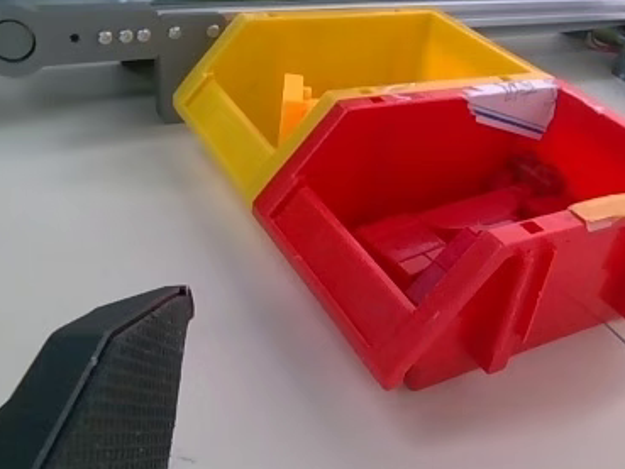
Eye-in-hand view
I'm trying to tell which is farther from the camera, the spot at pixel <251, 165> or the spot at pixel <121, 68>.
the spot at pixel <121, 68>
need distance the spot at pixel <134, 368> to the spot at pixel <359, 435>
7.0 inches
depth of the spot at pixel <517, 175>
14.2 inches
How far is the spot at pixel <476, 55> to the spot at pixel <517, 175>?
3.6 inches
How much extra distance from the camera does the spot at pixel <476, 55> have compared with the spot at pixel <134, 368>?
12.9 inches
